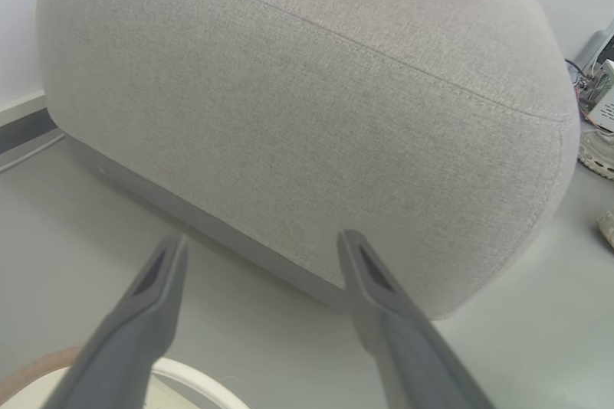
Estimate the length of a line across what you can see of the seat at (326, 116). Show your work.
Physical span ~ 53.7 cm
Edges: (39, 60), (575, 165)
Span in pixels = sqrt((575 - 39)**2 + (165 - 60)**2) = 546 px
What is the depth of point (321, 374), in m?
0.441
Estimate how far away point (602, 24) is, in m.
1.229
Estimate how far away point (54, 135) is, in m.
0.631
